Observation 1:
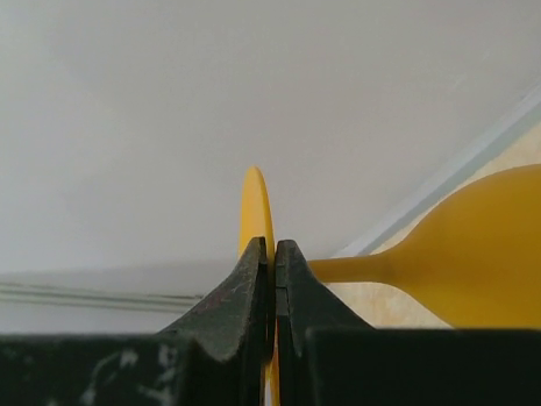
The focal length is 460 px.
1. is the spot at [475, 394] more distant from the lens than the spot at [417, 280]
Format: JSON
{"answer": false}
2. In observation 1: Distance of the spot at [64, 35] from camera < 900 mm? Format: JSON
{"answer": true}
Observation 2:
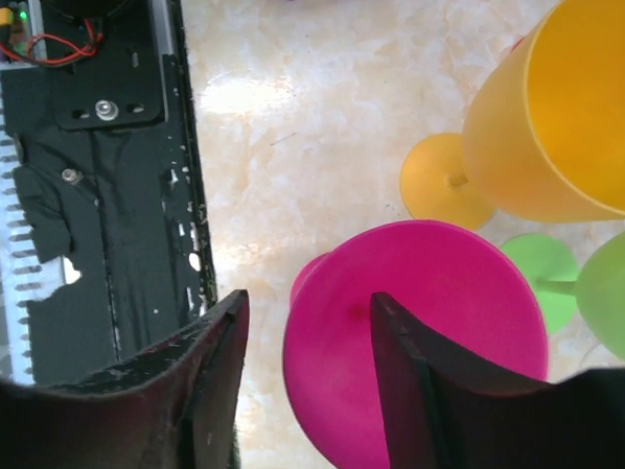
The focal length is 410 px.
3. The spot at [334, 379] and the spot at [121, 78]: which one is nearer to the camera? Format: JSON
{"answer": "spot at [334, 379]"}
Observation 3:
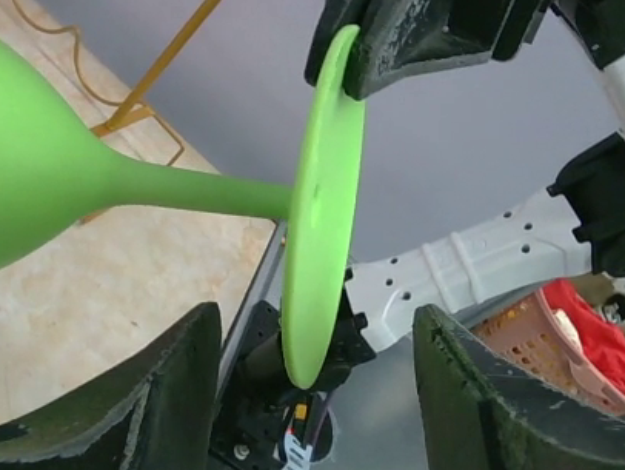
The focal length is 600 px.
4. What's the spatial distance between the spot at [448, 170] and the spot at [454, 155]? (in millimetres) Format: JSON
{"answer_mm": 22}
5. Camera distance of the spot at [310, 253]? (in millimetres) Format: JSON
{"answer_mm": 119}
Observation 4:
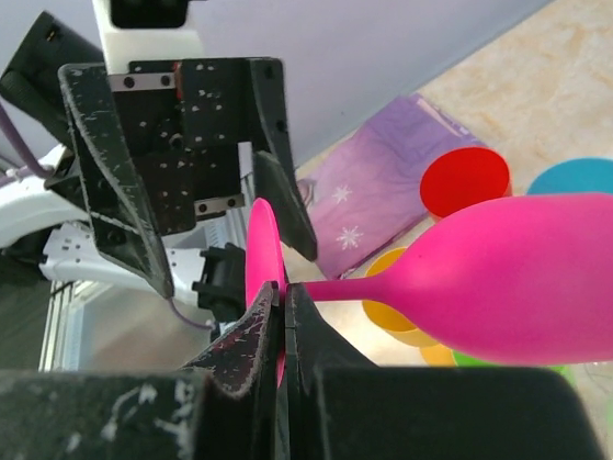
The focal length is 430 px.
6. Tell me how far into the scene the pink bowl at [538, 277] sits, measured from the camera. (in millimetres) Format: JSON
{"answer_mm": 165}
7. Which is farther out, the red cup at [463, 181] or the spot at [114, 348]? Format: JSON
{"answer": "spot at [114, 348]"}
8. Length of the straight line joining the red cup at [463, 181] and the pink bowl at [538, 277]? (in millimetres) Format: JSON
{"answer_mm": 301}
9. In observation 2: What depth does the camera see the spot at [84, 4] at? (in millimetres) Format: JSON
{"answer_mm": 256}
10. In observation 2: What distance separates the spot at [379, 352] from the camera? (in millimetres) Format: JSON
{"answer_mm": 127}
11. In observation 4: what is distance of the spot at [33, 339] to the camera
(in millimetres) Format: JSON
{"answer_mm": 2372}
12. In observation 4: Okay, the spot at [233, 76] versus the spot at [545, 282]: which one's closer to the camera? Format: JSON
{"answer": "spot at [545, 282]"}
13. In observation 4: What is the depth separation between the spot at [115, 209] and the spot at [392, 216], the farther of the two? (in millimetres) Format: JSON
{"answer_mm": 386}
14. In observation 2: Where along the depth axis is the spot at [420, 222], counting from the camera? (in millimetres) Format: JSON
{"answer_mm": 126}
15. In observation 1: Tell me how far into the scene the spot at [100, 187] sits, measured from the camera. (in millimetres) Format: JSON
{"answer_mm": 684}
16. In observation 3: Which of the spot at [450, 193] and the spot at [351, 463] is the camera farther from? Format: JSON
{"answer": "spot at [450, 193]"}
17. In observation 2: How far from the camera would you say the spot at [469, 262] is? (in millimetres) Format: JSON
{"answer_mm": 134}
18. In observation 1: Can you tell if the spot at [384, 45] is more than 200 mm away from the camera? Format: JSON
{"answer": true}
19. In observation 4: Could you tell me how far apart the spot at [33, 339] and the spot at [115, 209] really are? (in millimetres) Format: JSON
{"answer_mm": 2661}
